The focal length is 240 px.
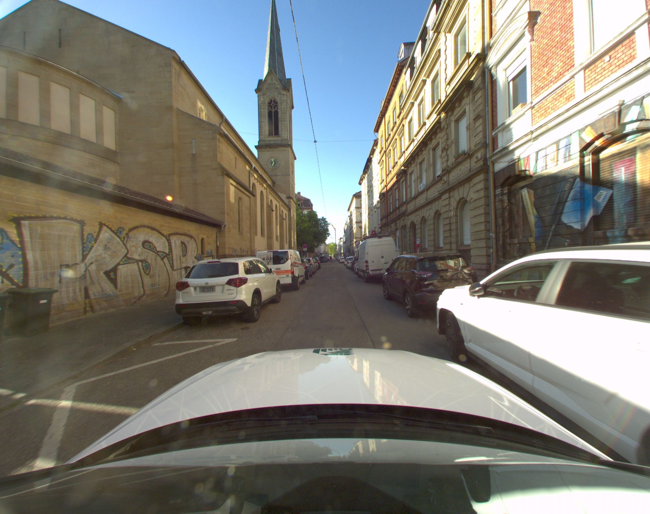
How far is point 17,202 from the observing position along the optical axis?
198 inches

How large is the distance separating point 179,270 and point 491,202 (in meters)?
12.6

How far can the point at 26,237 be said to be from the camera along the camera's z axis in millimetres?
5165

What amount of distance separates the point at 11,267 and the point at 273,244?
67.1 feet

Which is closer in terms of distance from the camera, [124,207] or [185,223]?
[124,207]

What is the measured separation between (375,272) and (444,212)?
469 cm

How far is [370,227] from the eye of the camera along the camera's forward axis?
38183 millimetres

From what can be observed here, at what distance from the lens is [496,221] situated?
8.66 m

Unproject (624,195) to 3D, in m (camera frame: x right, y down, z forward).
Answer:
(6.21, -1.24, 5.12)

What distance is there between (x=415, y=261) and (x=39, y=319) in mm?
8180

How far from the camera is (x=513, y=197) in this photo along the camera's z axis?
822cm

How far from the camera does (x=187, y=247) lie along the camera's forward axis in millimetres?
10913

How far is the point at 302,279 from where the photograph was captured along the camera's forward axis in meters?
13.6

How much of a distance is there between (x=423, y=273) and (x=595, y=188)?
4395mm

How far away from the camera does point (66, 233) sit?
19.5 feet

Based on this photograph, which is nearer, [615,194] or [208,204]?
[615,194]

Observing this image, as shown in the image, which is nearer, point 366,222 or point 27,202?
point 27,202

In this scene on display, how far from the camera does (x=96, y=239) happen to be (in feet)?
22.0

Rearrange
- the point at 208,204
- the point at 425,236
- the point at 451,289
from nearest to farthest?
the point at 451,289
the point at 208,204
the point at 425,236

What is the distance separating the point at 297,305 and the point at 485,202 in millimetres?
7690

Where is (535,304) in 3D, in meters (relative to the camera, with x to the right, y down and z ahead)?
(1.82, 0.43, 2.15)

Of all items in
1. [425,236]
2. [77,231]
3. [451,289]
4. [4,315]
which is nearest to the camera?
[451,289]

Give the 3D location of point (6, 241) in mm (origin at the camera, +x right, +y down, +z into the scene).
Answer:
(-6446, -280, 4852)
